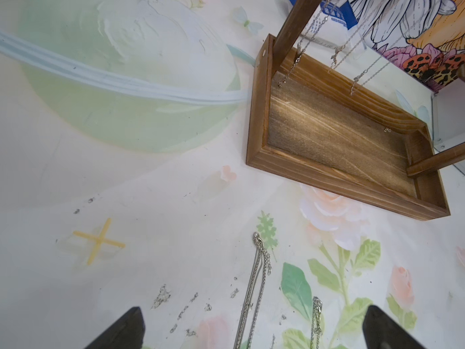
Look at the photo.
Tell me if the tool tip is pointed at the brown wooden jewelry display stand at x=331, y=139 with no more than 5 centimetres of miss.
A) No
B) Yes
A
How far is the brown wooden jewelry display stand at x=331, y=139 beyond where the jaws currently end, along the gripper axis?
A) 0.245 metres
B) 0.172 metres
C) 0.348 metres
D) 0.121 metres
A
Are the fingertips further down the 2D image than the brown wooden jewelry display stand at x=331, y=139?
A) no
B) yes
B
